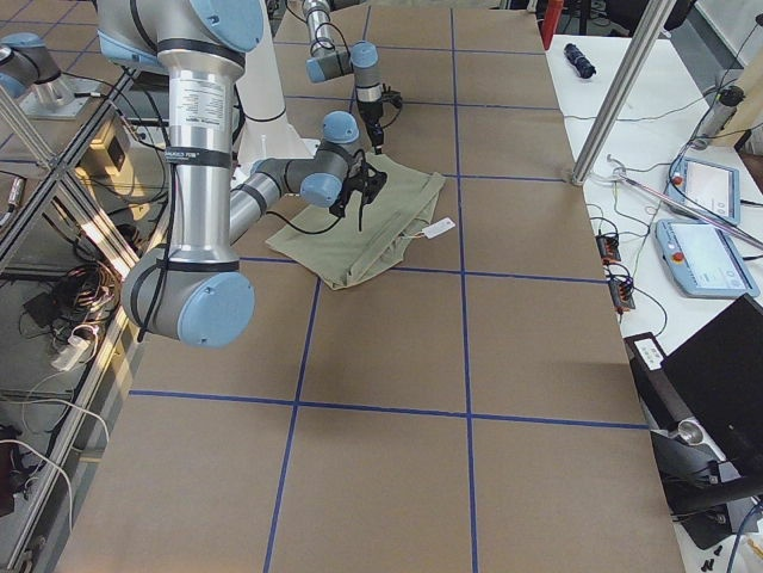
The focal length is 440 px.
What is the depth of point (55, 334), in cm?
189.4
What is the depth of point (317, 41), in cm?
141.5
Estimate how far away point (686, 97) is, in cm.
190.0
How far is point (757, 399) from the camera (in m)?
0.803
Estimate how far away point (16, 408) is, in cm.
172.8
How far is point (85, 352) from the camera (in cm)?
185.7
